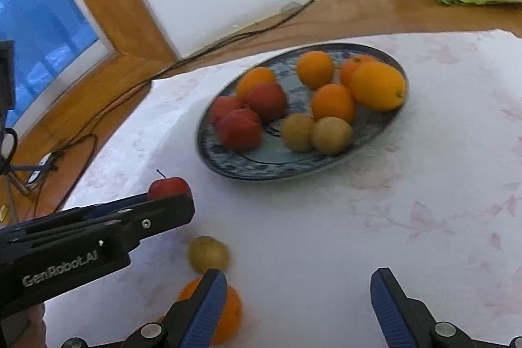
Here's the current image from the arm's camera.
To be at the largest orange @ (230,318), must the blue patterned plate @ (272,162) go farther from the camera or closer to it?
closer
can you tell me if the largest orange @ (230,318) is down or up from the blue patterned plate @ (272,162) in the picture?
down
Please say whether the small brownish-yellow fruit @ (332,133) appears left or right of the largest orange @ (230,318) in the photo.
right
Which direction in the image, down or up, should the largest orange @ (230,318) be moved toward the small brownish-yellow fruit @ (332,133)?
up
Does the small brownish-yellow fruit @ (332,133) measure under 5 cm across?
yep
